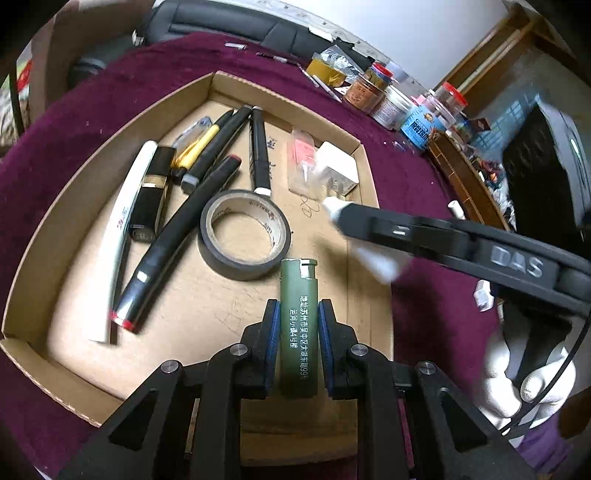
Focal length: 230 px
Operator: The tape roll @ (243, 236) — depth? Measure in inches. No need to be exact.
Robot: 6 inches
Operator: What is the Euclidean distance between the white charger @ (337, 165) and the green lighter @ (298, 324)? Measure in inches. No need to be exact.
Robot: 6 inches
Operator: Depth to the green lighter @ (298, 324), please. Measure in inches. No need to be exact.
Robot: 4 inches
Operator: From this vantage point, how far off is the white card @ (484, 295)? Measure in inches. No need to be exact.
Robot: 12 inches
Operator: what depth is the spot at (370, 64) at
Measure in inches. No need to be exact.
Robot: 45 inches
